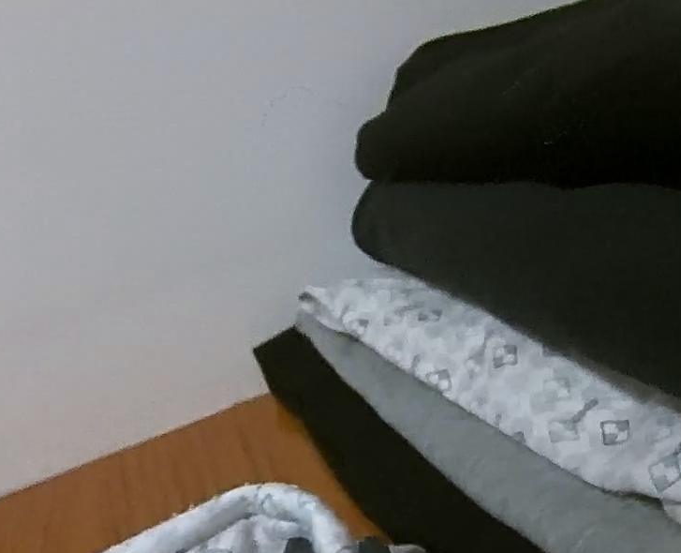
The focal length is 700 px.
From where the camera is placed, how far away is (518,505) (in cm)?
18.6

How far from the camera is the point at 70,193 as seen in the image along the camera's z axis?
33.0cm

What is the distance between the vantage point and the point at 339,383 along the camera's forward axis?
12.26 inches

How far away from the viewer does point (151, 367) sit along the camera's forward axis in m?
0.355

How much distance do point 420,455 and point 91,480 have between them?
0.180 m

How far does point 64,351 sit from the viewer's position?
0.342 m

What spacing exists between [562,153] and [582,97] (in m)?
0.021

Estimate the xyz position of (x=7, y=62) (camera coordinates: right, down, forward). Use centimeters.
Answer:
(-16.2, -11.1, 30.8)

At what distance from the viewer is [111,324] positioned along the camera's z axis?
347mm

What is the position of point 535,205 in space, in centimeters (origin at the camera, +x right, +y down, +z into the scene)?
(5.8, -2.2, 20.5)

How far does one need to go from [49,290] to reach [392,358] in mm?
183

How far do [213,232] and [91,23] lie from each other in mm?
124

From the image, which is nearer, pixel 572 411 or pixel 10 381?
pixel 572 411

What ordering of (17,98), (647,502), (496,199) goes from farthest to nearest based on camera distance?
1. (17,98)
2. (496,199)
3. (647,502)

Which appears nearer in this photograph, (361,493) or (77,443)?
(361,493)

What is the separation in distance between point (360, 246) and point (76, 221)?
0.143 m

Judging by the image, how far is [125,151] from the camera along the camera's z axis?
33.2cm

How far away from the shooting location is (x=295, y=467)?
0.285 meters

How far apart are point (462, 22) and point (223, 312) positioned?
0.203 metres

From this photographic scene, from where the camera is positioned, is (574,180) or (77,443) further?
(77,443)

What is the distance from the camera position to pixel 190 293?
0.357 m

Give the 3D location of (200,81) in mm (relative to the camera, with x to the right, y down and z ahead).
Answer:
(-68, -98, 332)

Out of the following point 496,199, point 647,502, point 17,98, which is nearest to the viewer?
point 647,502
